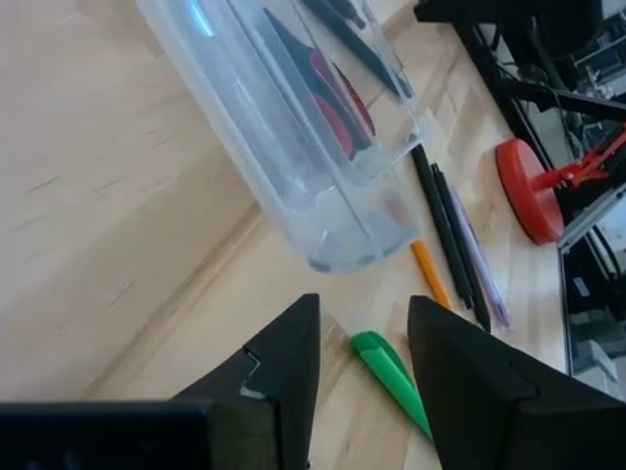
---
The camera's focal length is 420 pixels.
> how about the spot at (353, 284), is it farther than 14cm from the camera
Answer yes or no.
yes
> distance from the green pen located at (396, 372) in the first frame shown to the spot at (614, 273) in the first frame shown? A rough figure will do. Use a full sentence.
As the crow flies, the green pen located at (396, 372) in the first frame shown to the spot at (614, 273) in the first frame shown is 83cm.
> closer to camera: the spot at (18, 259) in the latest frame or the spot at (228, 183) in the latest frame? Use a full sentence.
Between the spot at (18, 259) in the latest frame and the spot at (228, 183) in the latest frame, the one closer to the camera is the spot at (18, 259) in the latest frame.
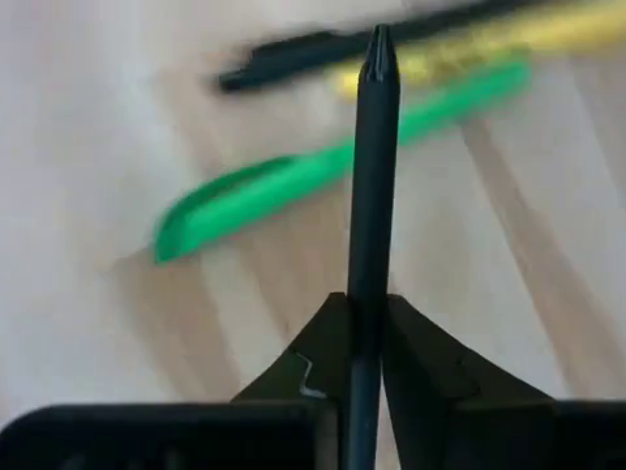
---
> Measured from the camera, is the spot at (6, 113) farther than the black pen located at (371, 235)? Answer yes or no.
yes
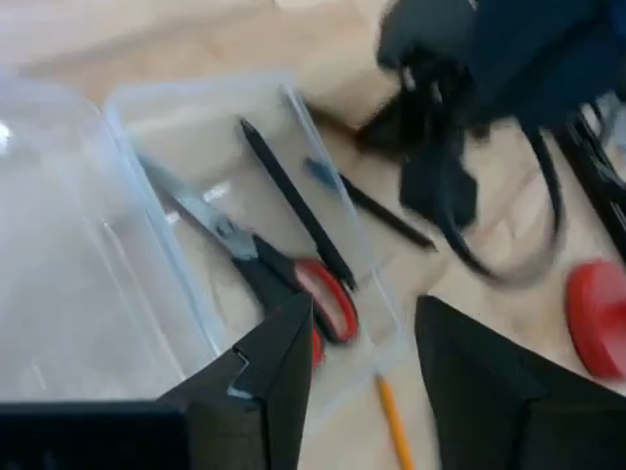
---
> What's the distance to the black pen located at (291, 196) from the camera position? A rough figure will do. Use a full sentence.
The distance between the lens and the black pen located at (291, 196) is 31cm.
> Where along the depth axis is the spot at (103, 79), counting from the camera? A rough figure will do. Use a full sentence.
The distance from the camera to the spot at (103, 79) is 26cm.
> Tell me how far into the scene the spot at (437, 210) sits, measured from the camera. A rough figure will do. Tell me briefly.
Measured from the camera, the spot at (437, 210) is 27cm away.
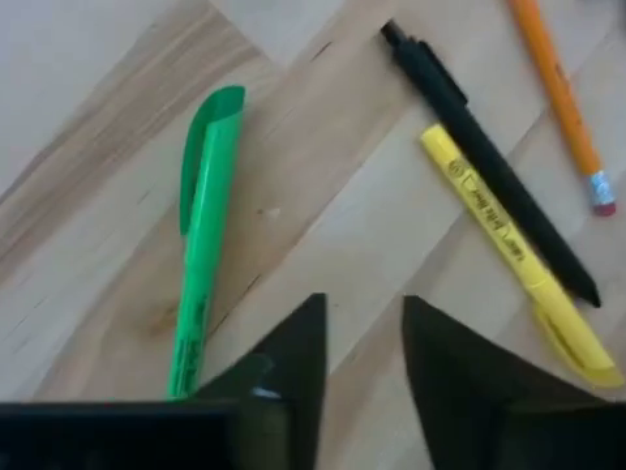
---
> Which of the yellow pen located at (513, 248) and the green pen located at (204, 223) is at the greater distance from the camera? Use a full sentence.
Between the yellow pen located at (513, 248) and the green pen located at (204, 223), the greater distance from the camera belongs to the yellow pen.
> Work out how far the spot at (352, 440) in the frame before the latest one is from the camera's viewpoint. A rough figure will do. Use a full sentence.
Along the camera's viewing axis, the spot at (352, 440) in the frame before the latest one is 29cm out.
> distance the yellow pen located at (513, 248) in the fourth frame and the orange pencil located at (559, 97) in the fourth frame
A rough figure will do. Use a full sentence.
The real-world distance between the yellow pen located at (513, 248) in the fourth frame and the orange pencil located at (559, 97) in the fourth frame is approximately 7cm.
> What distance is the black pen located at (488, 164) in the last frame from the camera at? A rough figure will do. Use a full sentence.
The black pen located at (488, 164) in the last frame sits 17cm from the camera.
